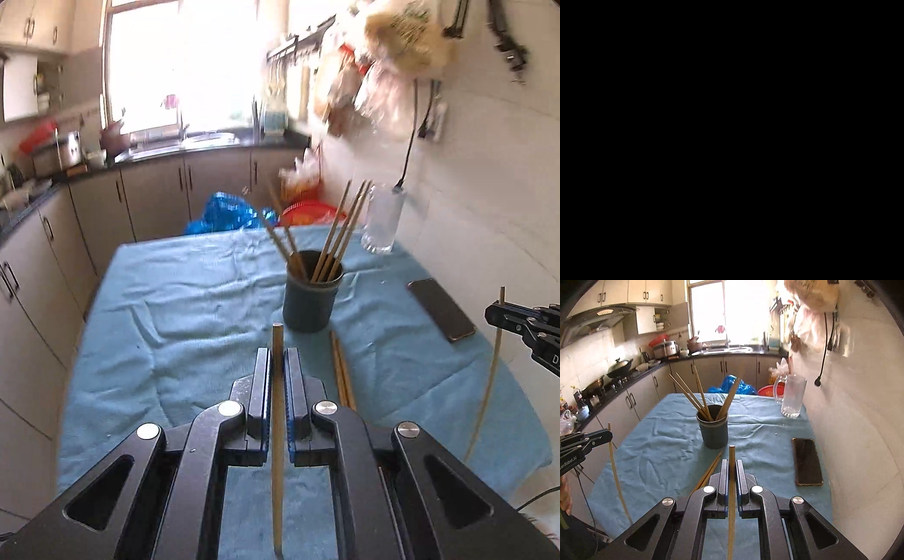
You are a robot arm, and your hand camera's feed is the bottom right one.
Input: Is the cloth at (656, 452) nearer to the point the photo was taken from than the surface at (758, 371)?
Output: Yep.
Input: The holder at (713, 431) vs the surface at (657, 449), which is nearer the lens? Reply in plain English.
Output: Pretty sure it's the holder at (713, 431).
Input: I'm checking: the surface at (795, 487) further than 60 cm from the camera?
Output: Nope.
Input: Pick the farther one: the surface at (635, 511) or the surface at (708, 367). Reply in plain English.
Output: Farther: the surface at (708, 367)
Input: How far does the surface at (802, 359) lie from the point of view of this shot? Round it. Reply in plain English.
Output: 77 cm from the camera.
